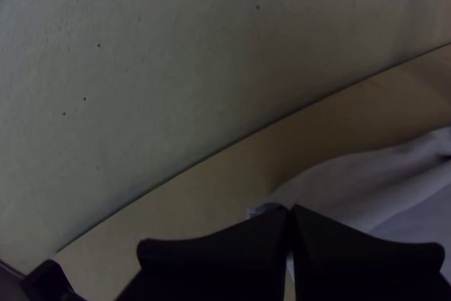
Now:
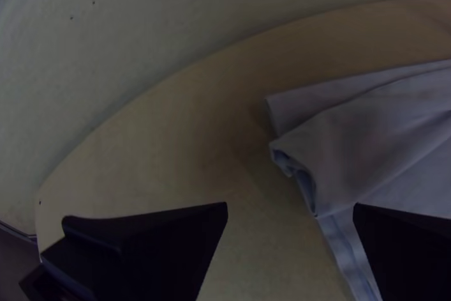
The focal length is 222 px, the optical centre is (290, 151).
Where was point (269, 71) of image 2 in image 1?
[281, 186]
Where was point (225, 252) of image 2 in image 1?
out of view
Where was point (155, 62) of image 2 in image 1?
[163, 159]
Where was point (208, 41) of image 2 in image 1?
[217, 136]
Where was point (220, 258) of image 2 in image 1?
out of view
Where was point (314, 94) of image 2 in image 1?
hidden
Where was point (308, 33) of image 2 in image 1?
[322, 128]
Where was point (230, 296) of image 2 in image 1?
out of view
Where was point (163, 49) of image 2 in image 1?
[169, 147]
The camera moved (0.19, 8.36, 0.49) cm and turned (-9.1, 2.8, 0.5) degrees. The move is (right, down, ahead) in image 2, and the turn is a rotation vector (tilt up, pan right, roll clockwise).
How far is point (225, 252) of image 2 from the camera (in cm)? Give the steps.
Match in image 1: out of view, so can't triangulate
Estimated depth ≈ 13.7 cm
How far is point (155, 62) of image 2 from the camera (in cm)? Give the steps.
Match in image 1: (163, 159)
Lens distortion: too large to triangulate
Estimated depth ≈ 21.7 cm
